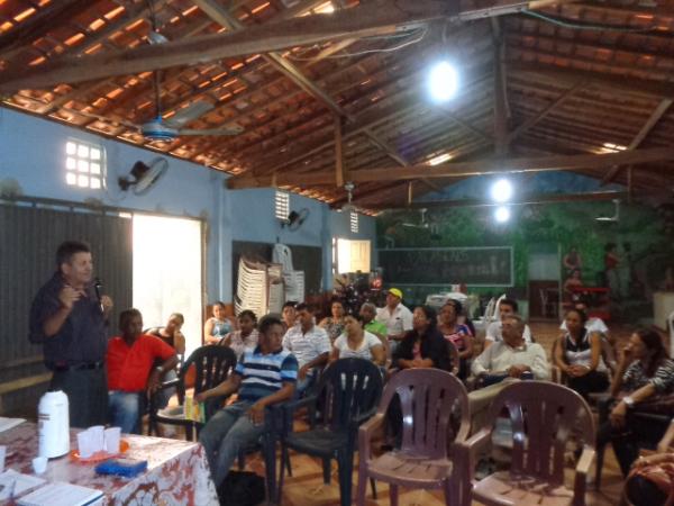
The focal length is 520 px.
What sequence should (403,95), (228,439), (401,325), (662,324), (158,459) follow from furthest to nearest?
(662,324), (403,95), (401,325), (228,439), (158,459)

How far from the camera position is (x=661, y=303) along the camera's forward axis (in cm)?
1077

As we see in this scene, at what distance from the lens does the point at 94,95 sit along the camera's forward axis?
4668mm

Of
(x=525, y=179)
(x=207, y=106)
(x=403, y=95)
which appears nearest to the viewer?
(x=207, y=106)

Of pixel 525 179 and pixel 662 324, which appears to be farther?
pixel 525 179

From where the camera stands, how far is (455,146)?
36.7 feet

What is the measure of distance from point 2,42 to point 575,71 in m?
6.25

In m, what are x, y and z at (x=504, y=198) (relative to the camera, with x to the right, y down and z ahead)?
(3.20, -1.04, 9.86)

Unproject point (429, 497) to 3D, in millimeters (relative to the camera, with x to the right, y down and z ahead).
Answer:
(585, 1542, 3266)

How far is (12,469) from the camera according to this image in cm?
172

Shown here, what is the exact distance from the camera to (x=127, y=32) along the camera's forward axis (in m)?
4.10

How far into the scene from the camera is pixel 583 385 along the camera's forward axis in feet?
14.3

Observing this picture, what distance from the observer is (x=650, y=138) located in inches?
332

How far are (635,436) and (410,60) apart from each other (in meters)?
4.65

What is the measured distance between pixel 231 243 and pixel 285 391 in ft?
14.3

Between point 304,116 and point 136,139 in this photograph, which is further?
point 304,116

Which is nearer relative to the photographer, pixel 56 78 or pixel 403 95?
pixel 56 78

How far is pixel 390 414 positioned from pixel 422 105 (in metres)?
5.19

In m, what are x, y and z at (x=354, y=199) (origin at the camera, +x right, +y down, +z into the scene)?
(0.40, -1.22, 11.87)

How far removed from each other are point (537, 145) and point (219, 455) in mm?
11006

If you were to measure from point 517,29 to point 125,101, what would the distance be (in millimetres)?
4531

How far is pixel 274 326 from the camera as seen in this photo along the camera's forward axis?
3389 mm

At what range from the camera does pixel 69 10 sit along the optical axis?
11.8 ft
